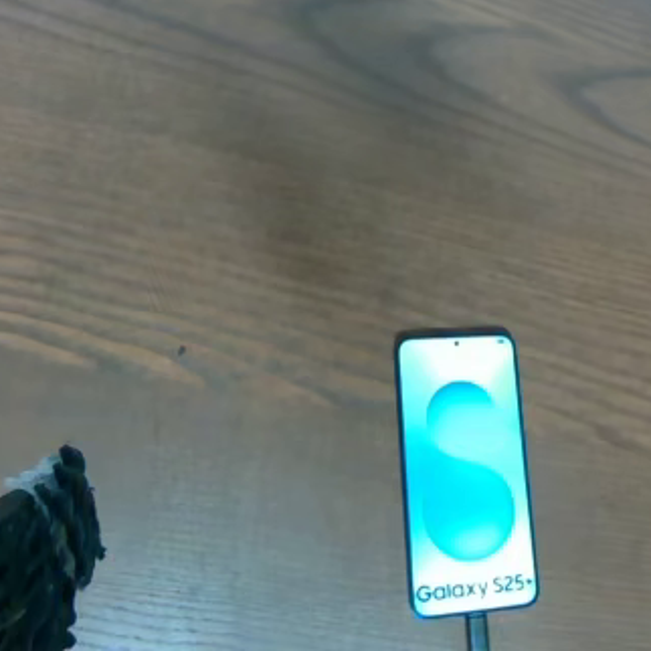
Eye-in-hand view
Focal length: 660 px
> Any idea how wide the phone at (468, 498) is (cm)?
7.4
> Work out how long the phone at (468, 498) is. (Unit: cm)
16.0
